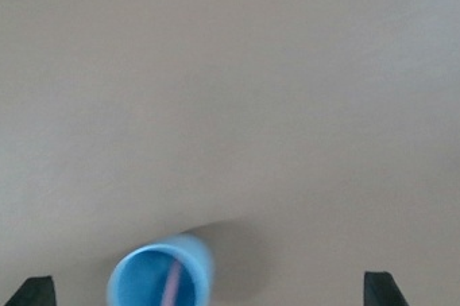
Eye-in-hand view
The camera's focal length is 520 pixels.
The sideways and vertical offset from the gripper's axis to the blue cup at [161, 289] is 6.9 centimeters left and 17.1 centimeters down.
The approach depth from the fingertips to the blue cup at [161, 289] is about 32.9 centimeters.
